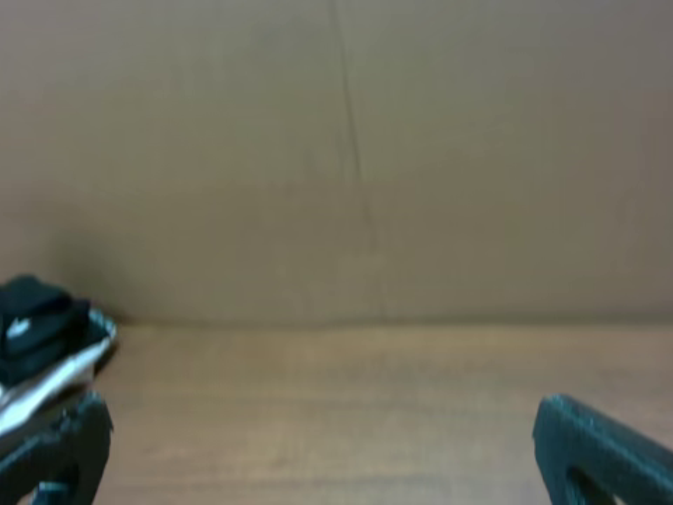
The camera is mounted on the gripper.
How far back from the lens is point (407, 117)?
Around 537 mm.
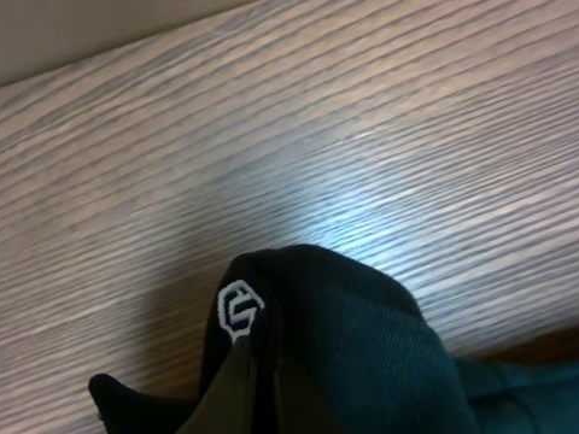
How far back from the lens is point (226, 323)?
Around 108 mm.
